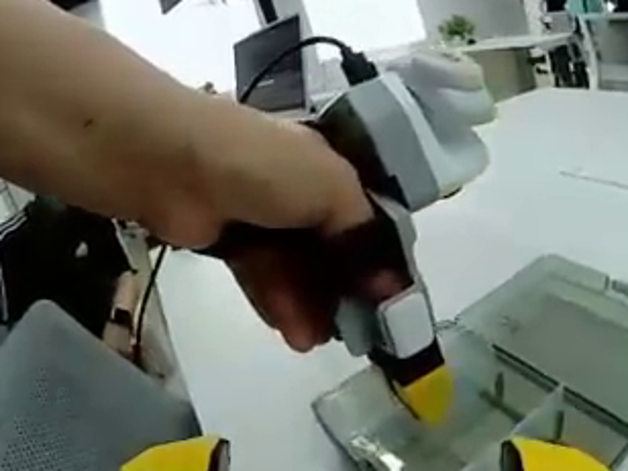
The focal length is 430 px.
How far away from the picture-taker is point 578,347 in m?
0.257

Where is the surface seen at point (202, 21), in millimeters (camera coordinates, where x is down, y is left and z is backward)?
(-2139, 1141, -3837)

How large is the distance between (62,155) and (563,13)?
4526 millimetres

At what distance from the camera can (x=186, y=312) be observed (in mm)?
527

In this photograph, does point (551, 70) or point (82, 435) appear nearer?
point (82, 435)

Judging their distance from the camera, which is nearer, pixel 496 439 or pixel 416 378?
pixel 416 378

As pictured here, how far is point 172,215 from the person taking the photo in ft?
0.555

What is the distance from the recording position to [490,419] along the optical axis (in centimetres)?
25.2

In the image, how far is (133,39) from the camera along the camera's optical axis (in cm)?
374.3

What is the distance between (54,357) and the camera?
27.4cm

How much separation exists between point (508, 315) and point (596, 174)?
37.7 cm

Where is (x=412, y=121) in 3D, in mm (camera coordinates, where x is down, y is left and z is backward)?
(-50, -43, -180)

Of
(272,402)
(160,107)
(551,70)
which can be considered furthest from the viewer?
(551,70)

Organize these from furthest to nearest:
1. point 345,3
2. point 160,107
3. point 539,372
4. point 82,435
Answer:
1. point 345,3
2. point 82,435
3. point 539,372
4. point 160,107

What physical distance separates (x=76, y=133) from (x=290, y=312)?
5.11 inches

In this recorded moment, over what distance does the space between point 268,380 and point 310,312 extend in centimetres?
18.3

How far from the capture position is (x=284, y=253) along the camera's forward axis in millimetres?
207

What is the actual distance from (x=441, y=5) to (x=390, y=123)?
5.671 m

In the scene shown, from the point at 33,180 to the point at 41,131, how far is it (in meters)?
0.024

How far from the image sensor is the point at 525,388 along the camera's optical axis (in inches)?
9.25

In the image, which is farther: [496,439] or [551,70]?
[551,70]

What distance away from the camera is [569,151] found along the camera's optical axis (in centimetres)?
62.7

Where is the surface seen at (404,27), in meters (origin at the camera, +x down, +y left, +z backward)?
(-2.573, -1.071, -4.778)
